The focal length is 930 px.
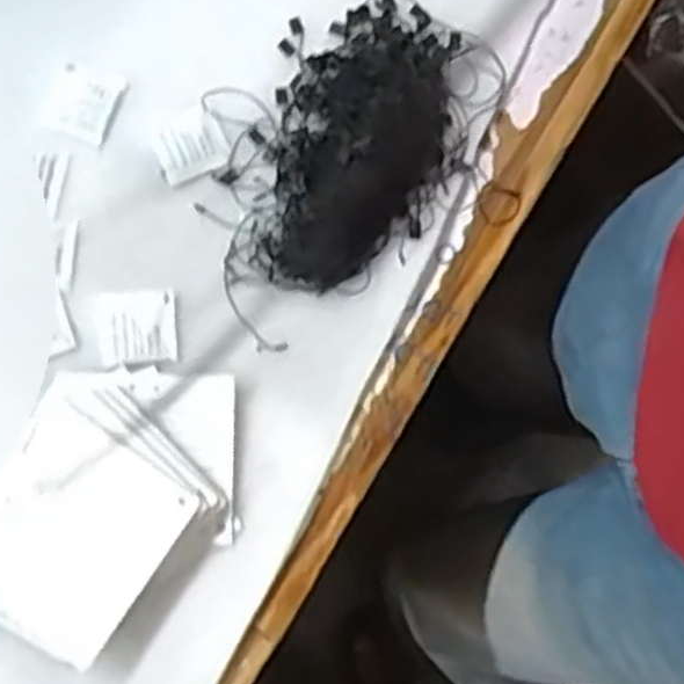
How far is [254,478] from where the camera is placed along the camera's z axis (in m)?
0.513

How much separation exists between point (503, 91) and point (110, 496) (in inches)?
12.62

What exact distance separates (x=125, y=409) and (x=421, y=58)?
0.262m

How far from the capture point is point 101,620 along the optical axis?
0.478m

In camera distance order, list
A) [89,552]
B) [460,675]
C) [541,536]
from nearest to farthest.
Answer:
[89,552]
[541,536]
[460,675]

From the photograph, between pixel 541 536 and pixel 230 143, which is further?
pixel 541 536

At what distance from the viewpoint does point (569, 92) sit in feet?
1.823

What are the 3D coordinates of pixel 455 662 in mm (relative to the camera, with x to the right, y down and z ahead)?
(90, 261, 803)

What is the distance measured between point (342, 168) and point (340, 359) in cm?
10.6

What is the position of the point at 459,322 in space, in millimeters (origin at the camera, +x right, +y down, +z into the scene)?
(66, -12, 539)

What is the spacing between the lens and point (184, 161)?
52.1 centimetres

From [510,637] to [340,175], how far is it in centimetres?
35.0

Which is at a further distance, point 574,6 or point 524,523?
point 524,523

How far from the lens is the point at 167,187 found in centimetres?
52.4

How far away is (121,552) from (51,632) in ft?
0.182

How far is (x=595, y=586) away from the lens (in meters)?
0.560

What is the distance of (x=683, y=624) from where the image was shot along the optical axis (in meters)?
0.504

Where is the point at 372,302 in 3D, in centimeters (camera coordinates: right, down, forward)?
(1.6, -2.3, 52.5)

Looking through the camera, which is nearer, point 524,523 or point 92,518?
point 92,518

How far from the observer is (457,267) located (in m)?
0.540

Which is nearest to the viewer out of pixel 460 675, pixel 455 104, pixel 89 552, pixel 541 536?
pixel 89 552

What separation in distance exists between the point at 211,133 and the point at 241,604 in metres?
0.262

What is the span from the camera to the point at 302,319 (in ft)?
1.714
